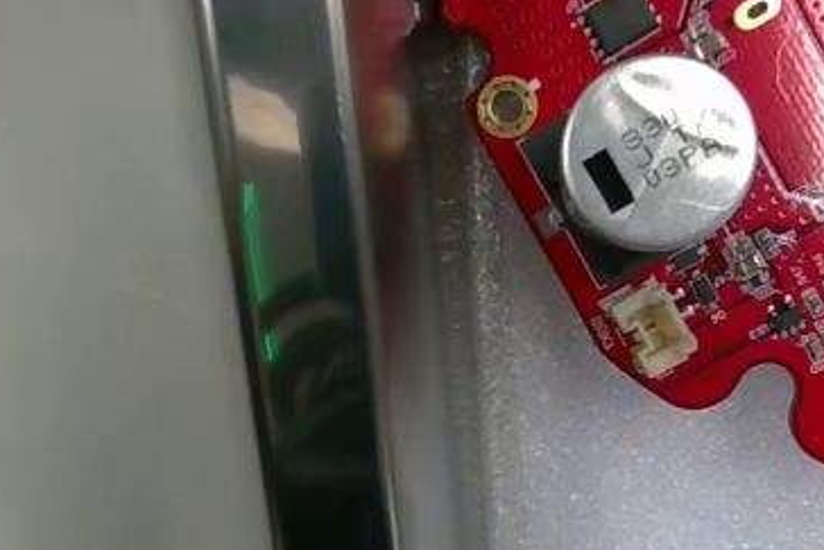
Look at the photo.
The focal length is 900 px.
What width must the gripper clear to close on the silver-topped capacitor at pixel column 646, row 155, in centimetres? Reply in plain English. Answer: I'd put it at 1.6 cm.
What distance separates the silver-topped capacitor at pixel column 646, row 155 from the camera, in centimetres? Reply in plain English. Answer: Roughly 7.4 cm from the viewpoint.
